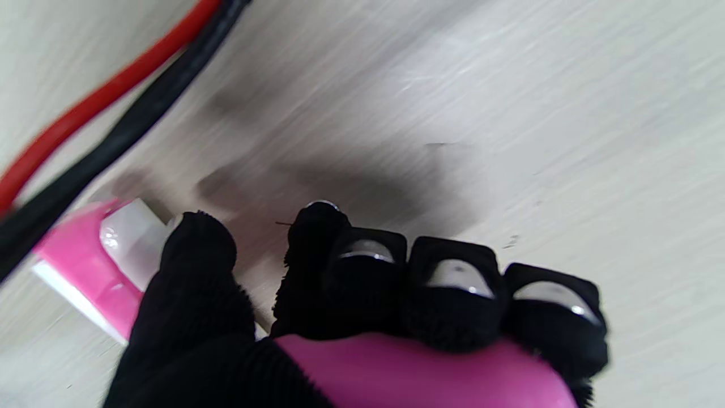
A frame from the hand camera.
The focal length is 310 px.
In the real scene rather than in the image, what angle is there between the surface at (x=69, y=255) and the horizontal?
roughly 51°

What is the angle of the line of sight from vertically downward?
roughly 26°

